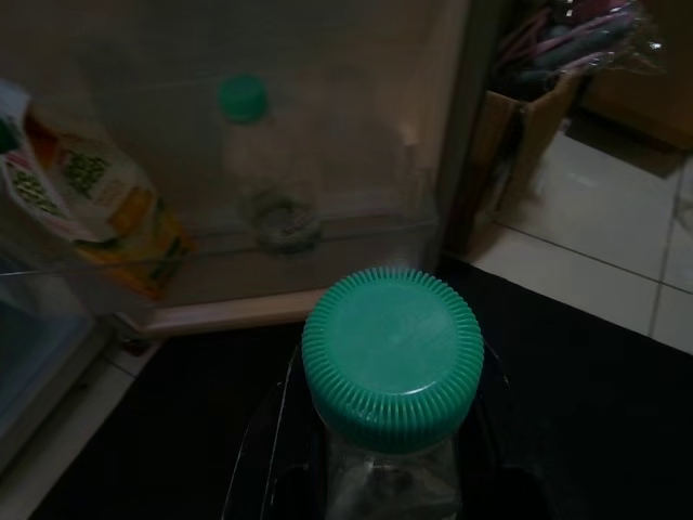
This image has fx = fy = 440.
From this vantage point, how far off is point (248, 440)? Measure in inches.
2.7

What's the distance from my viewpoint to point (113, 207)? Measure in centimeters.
21.8

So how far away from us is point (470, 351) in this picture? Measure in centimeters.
7.1

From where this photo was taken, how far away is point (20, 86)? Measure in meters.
0.225

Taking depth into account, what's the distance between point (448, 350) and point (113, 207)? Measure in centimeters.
20.1

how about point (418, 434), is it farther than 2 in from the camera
yes

